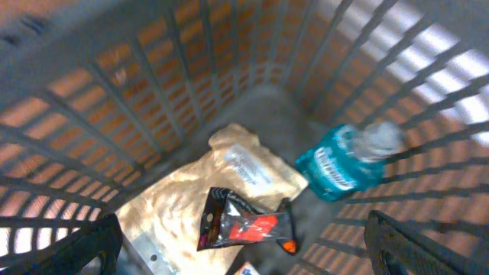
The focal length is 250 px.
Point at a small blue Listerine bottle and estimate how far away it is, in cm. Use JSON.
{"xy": [340, 166], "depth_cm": 28.0}
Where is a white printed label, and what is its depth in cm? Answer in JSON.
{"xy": [247, 165], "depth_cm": 36.8}
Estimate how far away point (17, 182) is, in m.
0.20
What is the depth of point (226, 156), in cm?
37.2
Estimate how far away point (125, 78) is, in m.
0.21
